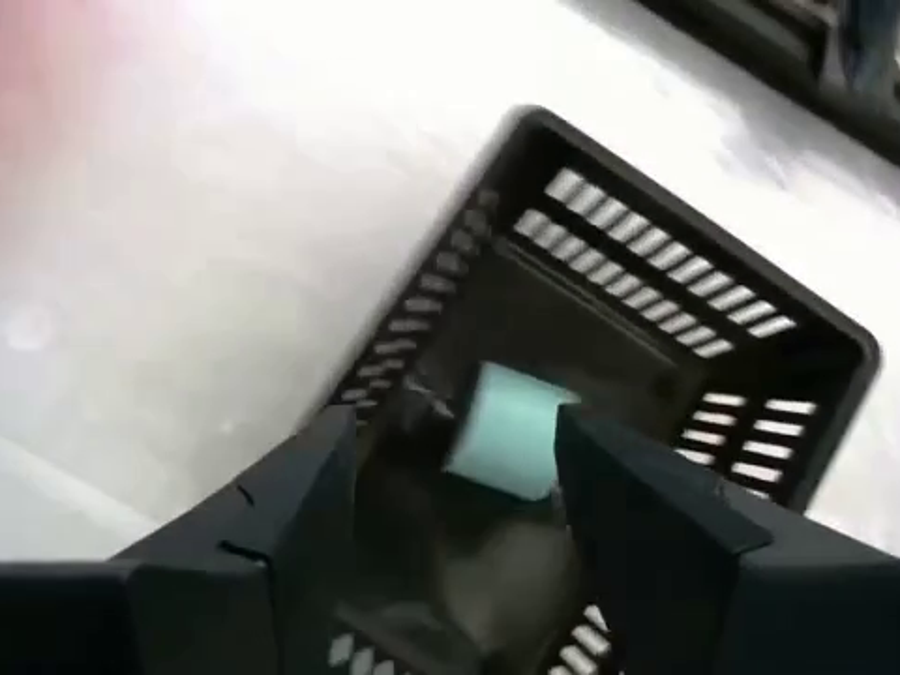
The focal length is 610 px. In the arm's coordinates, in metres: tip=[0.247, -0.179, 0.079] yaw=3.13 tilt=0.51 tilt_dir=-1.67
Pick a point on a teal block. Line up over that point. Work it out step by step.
Teal block: pixel (509, 430)
Spot straight below the gripper: (433, 435)
Gap right in the picture ≈ 0.019 m
Gap up in the picture ≈ 0.001 m
Picture right, in the arm's axes = (cos(yaw), sin(yaw)) = (cos(3.13), sin(3.13)) = (-1.000, 0.012)
Picture up, in the arm's axes = (-sin(yaw), cos(yaw)) = (-0.012, -1.000)
Move = gap right * picture right + gap up * picture up = 0.019 * (-1.000, 0.012) + 0.001 * (-0.012, -1.000) = (-0.019, -0.001) m
Target = tip + move = (0.247, -0.179) + (-0.019, -0.001) = (0.228, -0.180) m
Distance to move = sqrt((-0.019)^2 + (-0.001)^2) = 0.019 m
Already lined up (within 0.02 m)? 0.019 < 0.02, so yes
